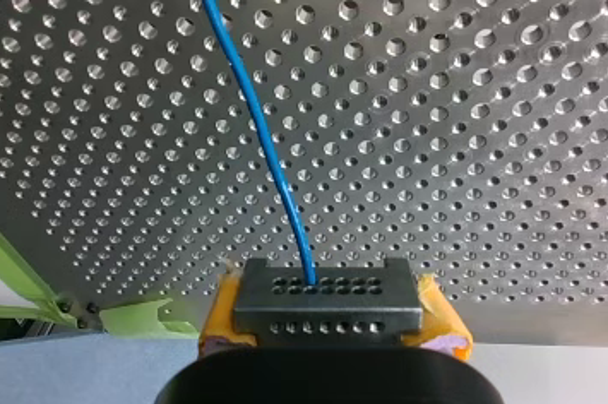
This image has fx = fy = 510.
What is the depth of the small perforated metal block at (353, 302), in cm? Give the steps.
Real span ≈ 4.0 cm
Edge pixels: (237, 302), (418, 302)
Apparent span = 418 − 237 = 181 px
Depth = focal length × real span / apparent span = 510 × 4.0 / 181 = 11.3 cm
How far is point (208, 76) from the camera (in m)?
0.271
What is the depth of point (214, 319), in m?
0.117
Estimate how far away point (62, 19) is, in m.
0.258
